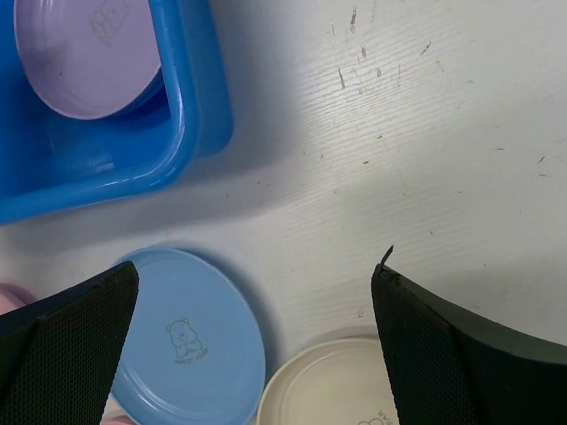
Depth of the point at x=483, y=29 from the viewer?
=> 281 mm
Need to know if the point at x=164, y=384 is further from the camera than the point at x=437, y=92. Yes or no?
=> Yes
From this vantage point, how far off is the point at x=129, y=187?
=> 244 mm
